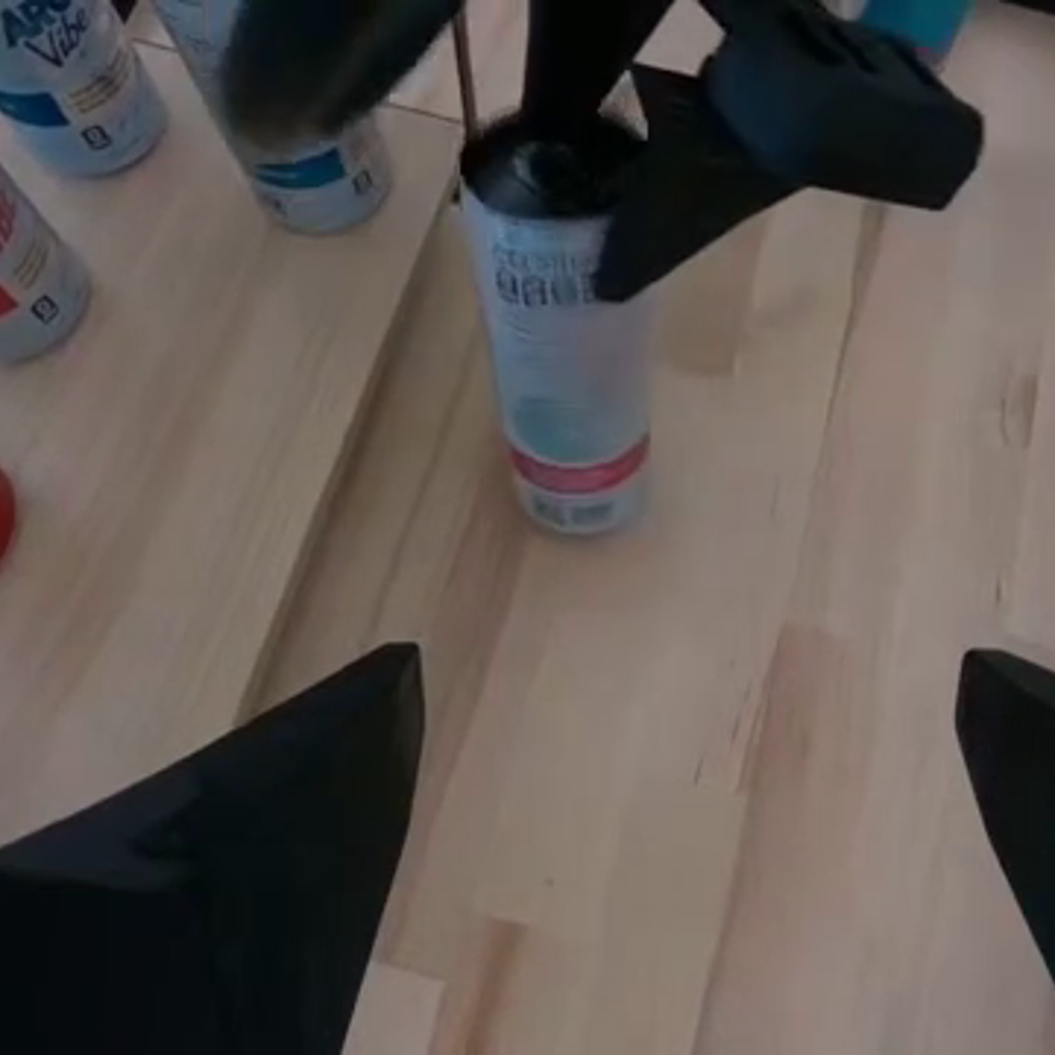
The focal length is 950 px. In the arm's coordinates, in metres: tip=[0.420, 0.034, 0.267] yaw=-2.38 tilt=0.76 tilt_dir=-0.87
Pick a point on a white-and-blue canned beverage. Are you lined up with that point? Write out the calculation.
White-and-blue canned beverage: pixel (48, 54)
Spot straight below the gripper: (623, 877)
Gap right in the picture ~ -0.209 m
Gap up in the picture ~ 0.265 m
Picture right, in the arm's axes = (cos(yaw), sin(yaw)) = (cos(-2.38), sin(-2.38)) = (-0.724, -0.690)
Picture up, in the arm's axes = (-sin(yaw), cos(yaw)) = (0.690, -0.724)
Move = gap right * picture right + gap up * picture up = -0.209 * (-0.724, -0.690) + 0.265 * (0.690, -0.724) = (0.334, -0.048) m
Target = tip + move = (0.420, 0.034) + (0.334, -0.048) = (0.754, -0.014) m
Distance to move = sqrt(0.334**2 + (-0.048)**2) = 0.337 m
Lined up (within 0.02 m)? 0.337 >= 0.02, so no
